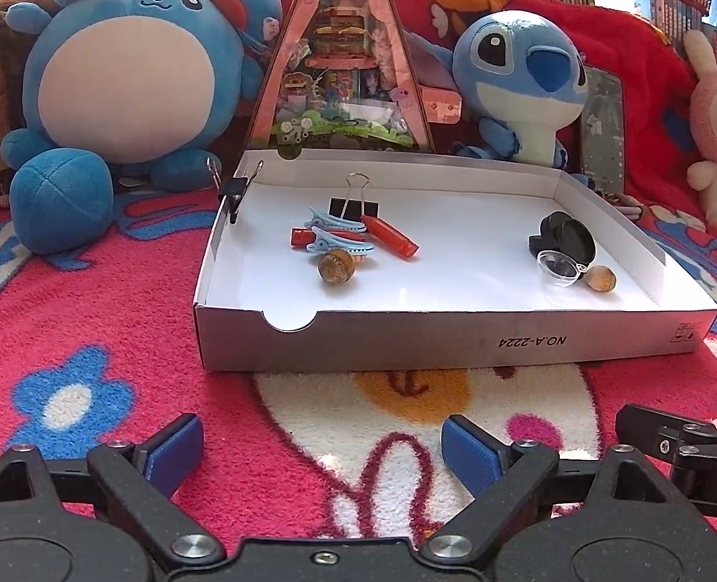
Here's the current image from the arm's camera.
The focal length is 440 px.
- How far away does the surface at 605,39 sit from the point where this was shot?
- 42.4cm.
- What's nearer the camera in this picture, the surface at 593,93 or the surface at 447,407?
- The surface at 447,407.
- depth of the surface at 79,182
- 23.6cm.
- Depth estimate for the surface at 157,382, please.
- 17.0cm.
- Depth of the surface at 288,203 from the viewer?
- 32.5cm.
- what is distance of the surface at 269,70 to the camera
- 33.4cm.
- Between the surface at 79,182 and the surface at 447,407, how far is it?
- 25.7cm.
